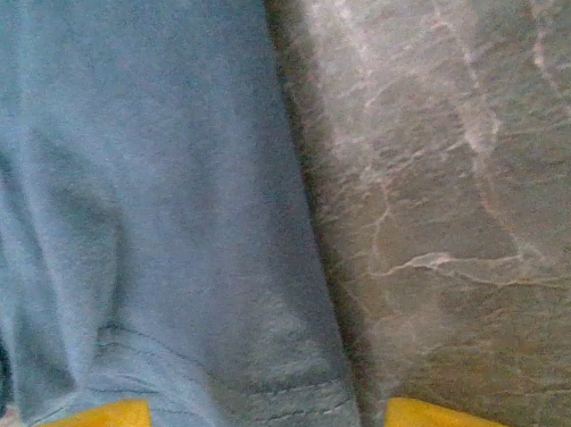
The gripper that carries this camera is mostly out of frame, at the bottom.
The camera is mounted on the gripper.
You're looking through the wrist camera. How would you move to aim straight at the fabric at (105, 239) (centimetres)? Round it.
left: 4, up: 3
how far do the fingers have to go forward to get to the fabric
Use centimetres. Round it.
3
